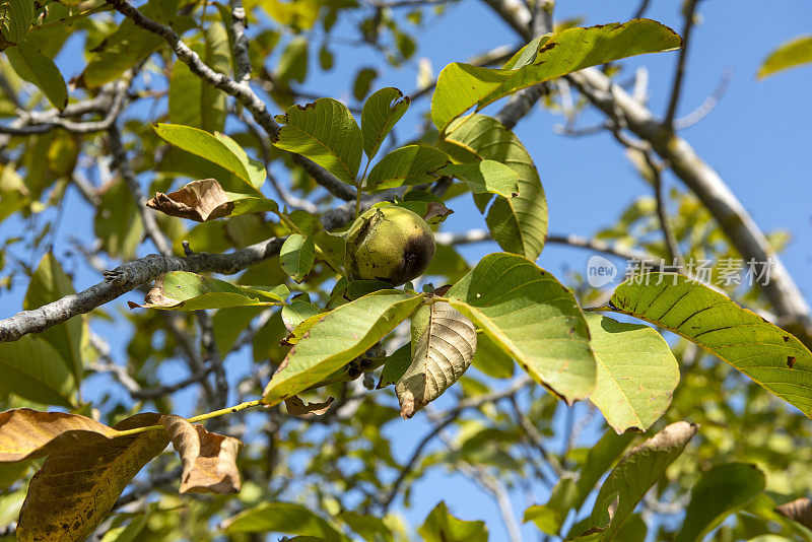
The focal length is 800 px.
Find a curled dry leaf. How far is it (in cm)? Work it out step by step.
Position in the image: (435, 355)
Endpoints: (408, 417), (455, 309)
Apparent size = sqrt((455 - 408)**2 + (417 - 309)**2) = 118 px
Real size ~ 5.5 cm
Depth = focal length * real size / apparent size = 800 * 5.5 / 118 = 37.3 cm
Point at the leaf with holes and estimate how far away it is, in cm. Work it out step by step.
Position in the image: (545, 64)
Endpoints: (431, 100), (671, 29)
Apparent size = sqrt((671 - 431)**2 + (100 - 29)**2) = 250 px
Real size ~ 13.1 cm
Depth = focal length * real size / apparent size = 800 * 13.1 / 250 = 41.9 cm
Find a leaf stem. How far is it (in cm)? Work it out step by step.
Position in the image: (194, 418)
Endpoints: (112, 436), (261, 402)
Apparent size = sqrt((261 - 112)**2 + (436 - 402)**2) = 153 px
Real size ~ 7.1 cm
Depth = focal length * real size / apparent size = 800 * 7.1 / 153 = 37.1 cm
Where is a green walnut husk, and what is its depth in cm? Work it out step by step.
Position in the image: (389, 246)
Endpoints: (346, 254), (433, 238)
Apparent size = sqrt((433 - 346)**2 + (254 - 238)**2) = 88 px
Real size ~ 4.7 cm
Depth = focal length * real size / apparent size = 800 * 4.7 / 88 = 42.7 cm
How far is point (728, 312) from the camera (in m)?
0.370
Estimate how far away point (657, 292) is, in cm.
38.5
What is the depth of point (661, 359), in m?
0.365
